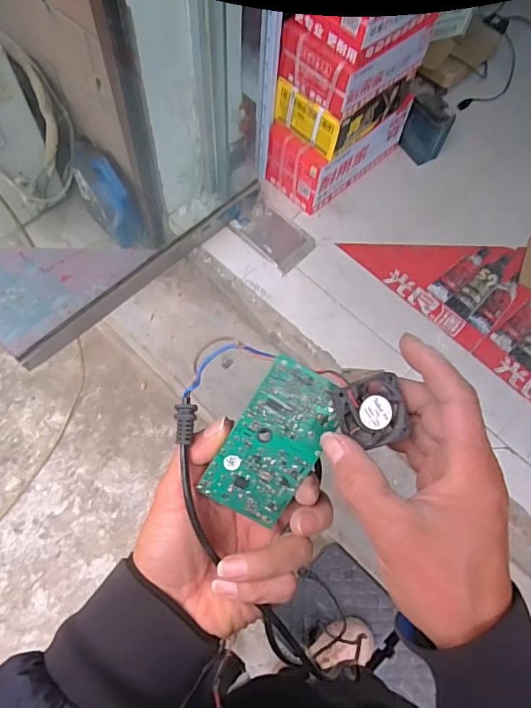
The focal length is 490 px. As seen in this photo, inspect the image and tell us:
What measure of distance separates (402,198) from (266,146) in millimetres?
434

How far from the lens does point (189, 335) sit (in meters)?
1.452

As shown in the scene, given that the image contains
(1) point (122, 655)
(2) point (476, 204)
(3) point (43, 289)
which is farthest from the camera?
(2) point (476, 204)

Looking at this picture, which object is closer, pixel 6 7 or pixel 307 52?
pixel 307 52

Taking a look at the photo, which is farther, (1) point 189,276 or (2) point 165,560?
(1) point 189,276

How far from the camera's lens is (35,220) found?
154.3 centimetres

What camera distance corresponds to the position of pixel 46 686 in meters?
0.275

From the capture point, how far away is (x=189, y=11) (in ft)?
3.164

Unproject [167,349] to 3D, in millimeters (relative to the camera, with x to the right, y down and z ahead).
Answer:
(-284, -14, 1437)

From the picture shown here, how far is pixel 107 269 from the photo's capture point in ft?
3.817

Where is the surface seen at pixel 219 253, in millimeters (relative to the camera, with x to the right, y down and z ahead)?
(-127, -277, 1361)

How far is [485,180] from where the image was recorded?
151.0 centimetres

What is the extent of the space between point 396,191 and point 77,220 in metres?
0.988

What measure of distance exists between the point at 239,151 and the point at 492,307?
2.788ft

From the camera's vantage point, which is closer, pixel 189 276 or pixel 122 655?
pixel 122 655

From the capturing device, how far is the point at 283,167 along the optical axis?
52.96 inches

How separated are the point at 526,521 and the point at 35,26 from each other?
1.679 m

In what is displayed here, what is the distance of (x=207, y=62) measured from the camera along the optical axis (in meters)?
1.061

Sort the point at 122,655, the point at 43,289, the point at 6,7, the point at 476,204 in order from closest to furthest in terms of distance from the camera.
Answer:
the point at 122,655, the point at 43,289, the point at 6,7, the point at 476,204

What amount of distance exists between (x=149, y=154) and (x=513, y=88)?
123.1 centimetres

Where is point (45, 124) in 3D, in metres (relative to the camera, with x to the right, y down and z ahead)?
(-0.590, -0.615, 1.323)

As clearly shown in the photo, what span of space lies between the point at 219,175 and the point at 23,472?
3.267ft

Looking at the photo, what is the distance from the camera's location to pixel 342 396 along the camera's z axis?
0.291 meters
